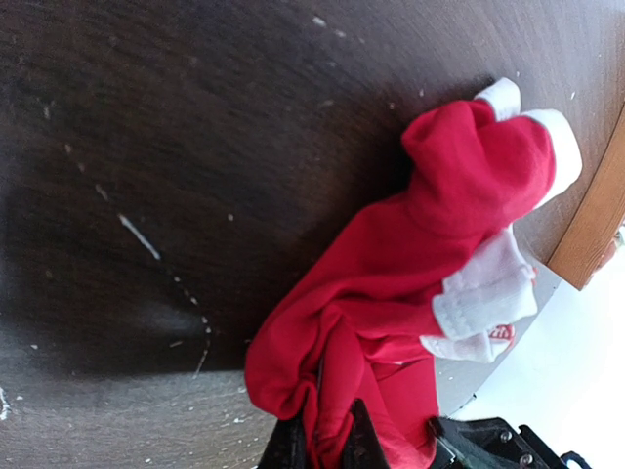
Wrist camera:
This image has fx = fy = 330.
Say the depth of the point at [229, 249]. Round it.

Its depth is about 3 in.

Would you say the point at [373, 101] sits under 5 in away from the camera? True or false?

true

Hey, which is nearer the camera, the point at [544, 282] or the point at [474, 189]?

Pretty sure it's the point at [474, 189].

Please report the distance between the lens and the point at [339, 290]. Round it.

Somewhere near 3 in.

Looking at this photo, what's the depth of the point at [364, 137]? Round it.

It's 3 in away.

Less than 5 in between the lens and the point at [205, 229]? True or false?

true

